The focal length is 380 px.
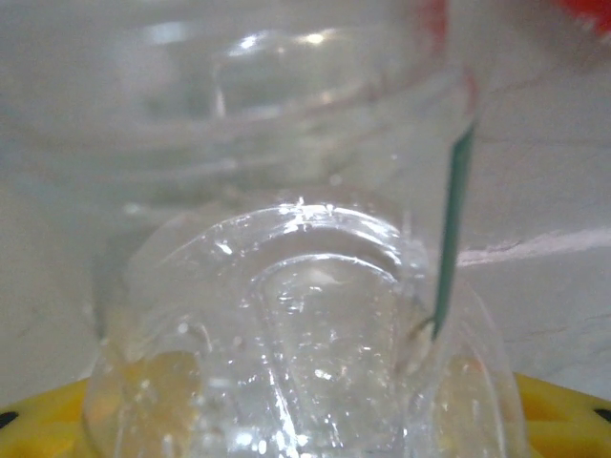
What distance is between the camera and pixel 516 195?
137 mm

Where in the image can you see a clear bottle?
[286, 286]

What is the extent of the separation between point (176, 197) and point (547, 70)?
15.5 centimetres

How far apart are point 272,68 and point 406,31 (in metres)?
0.05

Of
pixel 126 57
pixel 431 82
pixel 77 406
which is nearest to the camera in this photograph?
pixel 77 406

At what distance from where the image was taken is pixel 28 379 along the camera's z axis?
0.16m

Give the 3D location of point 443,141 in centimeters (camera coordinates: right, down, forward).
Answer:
(5.3, -3.2, 13.7)

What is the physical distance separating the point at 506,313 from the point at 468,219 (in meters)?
0.05

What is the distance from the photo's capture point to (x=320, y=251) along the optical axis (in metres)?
0.17

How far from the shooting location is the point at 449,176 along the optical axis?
14.1 cm

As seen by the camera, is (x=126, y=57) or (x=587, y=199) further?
(x=126, y=57)

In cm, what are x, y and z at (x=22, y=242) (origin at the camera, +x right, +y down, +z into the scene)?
(-12.8, 0.6, 17.1)

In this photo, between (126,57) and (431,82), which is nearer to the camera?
(431,82)

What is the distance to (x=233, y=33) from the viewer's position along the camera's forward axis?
140 mm

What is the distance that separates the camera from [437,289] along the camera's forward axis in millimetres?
161

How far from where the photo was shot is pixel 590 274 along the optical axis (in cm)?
14.2

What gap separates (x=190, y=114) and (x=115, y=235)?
0.251ft

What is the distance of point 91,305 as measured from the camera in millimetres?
195
